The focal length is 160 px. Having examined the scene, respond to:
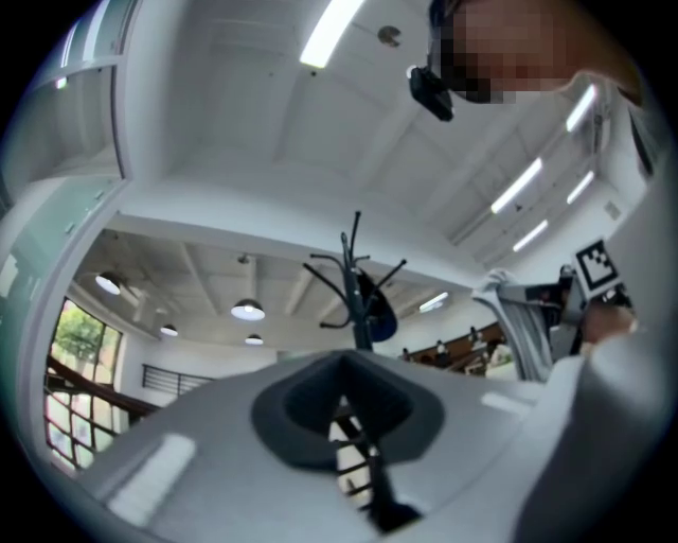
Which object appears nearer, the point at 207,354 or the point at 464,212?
the point at 464,212

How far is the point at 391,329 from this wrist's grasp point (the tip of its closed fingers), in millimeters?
494

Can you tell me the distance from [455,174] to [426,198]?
725 mm

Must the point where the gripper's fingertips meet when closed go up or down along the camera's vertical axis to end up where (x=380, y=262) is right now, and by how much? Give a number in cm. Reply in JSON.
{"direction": "up", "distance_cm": 15.2}

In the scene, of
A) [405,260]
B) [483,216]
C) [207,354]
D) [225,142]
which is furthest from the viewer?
[207,354]

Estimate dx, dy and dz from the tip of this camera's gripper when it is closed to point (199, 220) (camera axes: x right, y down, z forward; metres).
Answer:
(-1.072, -0.448, 0.837)

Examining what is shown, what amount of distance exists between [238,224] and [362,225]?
136.5cm

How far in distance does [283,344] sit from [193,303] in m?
3.42

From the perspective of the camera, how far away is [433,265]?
7.439ft

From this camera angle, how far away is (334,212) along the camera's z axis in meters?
1.80

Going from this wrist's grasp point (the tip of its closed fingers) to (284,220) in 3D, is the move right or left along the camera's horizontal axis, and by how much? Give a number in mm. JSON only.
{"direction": "left", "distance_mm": 513}

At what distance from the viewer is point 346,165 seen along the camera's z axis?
2.21 meters

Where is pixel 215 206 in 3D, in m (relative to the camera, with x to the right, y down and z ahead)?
(-1.052, -0.556, 1.091)

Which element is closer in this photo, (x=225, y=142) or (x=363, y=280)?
(x=363, y=280)

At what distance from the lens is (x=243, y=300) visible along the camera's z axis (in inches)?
88.81

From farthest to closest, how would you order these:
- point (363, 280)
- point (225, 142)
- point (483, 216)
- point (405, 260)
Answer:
point (483, 216), point (225, 142), point (363, 280), point (405, 260)

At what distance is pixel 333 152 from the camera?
2014 mm

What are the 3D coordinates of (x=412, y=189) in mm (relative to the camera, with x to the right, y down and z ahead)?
(1359, -1551, 2644)

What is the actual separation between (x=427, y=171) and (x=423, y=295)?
4253 millimetres

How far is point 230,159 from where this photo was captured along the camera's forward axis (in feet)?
4.94

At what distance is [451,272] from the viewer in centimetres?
251.8

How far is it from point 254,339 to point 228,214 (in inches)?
190.73

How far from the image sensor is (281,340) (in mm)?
5527

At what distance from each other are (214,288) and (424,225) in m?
5.73

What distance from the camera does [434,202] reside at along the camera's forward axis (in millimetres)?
2702

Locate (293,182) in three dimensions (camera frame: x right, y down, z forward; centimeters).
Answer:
(-57.1, -110.4, 178.5)

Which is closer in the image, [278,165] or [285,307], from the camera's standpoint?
[278,165]
